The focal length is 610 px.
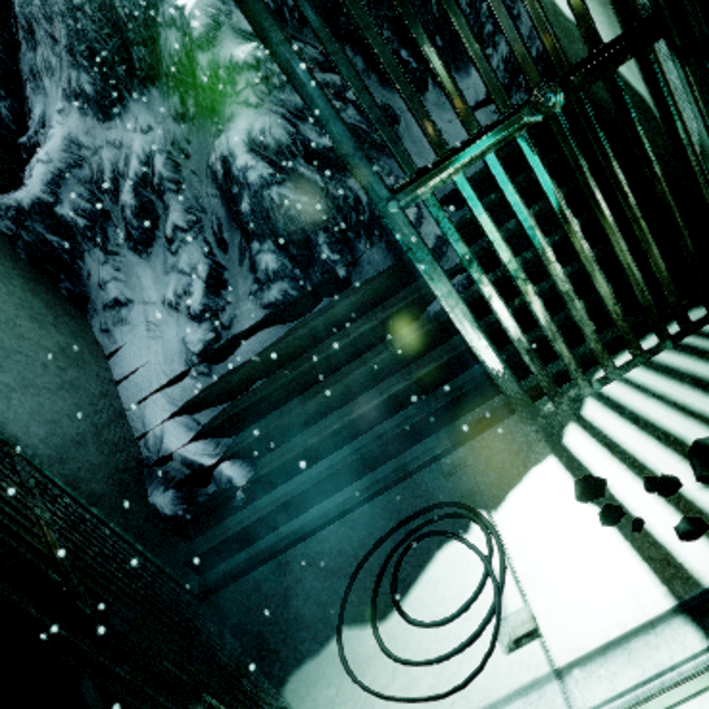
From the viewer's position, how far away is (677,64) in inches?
95.8

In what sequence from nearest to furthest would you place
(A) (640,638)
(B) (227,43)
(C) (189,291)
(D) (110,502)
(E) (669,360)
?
(A) (640,638)
(E) (669,360)
(B) (227,43)
(D) (110,502)
(C) (189,291)

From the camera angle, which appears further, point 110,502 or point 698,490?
point 110,502

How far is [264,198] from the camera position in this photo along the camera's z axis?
356 cm

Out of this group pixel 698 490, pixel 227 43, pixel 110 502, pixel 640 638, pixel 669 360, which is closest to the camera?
pixel 640 638

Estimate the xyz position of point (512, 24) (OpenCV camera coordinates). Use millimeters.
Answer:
(612, -1293, 2234)

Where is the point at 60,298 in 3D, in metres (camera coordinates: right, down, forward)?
(-2.03, -0.42, 4.26)

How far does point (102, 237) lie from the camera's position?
13.7 ft

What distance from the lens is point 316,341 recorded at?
3.96 m

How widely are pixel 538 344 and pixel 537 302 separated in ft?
2.01

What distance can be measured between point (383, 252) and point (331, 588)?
1.93 metres

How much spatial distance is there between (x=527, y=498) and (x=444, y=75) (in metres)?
1.99

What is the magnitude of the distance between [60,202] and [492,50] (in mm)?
3004

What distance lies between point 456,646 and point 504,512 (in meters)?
0.64

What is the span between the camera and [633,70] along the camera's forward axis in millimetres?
2813

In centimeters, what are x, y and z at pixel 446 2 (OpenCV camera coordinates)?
(35, -134, 217)

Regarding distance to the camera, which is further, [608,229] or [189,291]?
[189,291]

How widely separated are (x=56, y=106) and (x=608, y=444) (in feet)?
13.2

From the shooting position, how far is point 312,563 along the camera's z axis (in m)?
3.61

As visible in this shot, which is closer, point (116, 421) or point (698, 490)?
point (698, 490)

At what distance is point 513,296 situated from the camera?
11.9ft

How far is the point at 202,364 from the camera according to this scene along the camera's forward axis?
13.5 ft

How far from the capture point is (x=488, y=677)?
8.51ft
